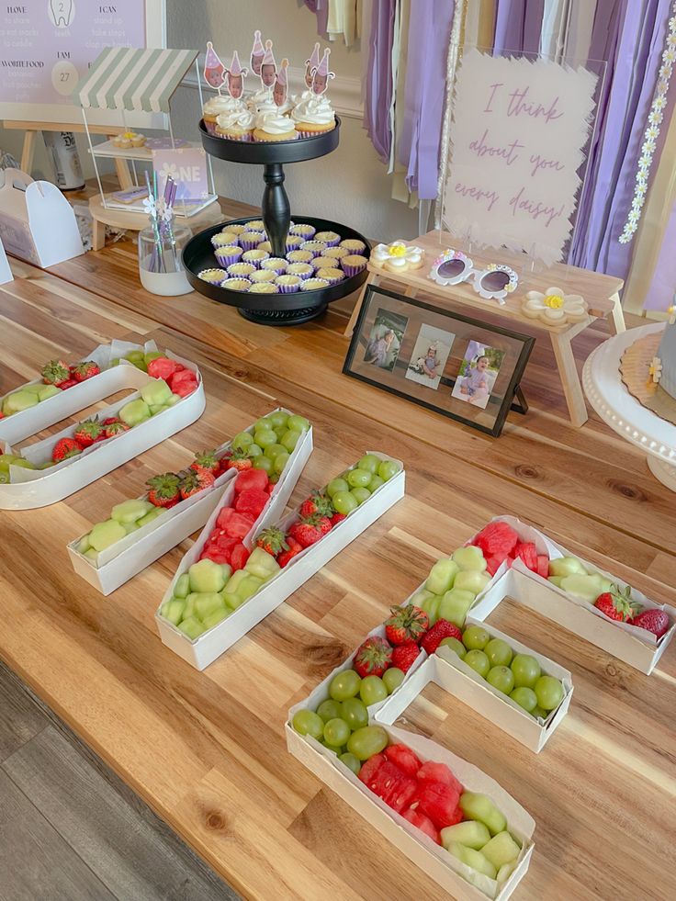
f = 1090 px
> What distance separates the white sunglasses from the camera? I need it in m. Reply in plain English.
The depth is 1.4 meters.
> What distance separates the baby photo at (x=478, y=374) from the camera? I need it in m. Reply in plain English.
The depth is 1.4 meters.
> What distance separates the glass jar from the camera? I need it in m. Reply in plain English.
The depth is 1.7 meters.
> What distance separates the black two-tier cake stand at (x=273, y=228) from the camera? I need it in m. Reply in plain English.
The depth is 1.6 meters.
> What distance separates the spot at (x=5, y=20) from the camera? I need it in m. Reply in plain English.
The depth is 2.0 meters.
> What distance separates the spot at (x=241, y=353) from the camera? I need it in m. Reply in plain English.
The depth is 1.6 meters.
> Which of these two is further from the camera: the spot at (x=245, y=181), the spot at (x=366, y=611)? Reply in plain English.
I think the spot at (x=245, y=181).
